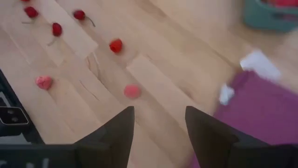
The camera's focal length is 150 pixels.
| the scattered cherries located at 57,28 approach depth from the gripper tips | 25.9 centimetres. |
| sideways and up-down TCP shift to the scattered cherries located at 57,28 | 21.1 centimetres left; 5.5 centimetres up. |
